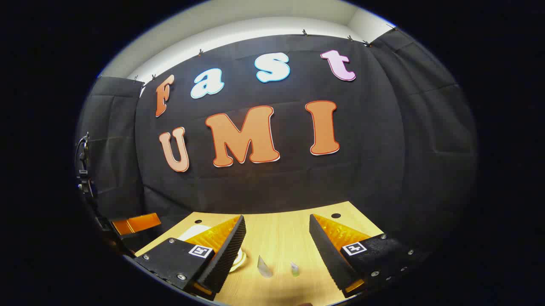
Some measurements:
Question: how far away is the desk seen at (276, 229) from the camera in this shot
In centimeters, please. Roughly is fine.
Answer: 60

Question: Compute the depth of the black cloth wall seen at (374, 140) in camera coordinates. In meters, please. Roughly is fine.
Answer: 0.63

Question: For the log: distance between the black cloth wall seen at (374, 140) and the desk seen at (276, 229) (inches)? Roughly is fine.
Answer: 30

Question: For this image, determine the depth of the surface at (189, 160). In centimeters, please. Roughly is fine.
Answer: 72

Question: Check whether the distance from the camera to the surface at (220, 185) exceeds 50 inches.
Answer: no

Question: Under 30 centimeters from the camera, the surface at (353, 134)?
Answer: no

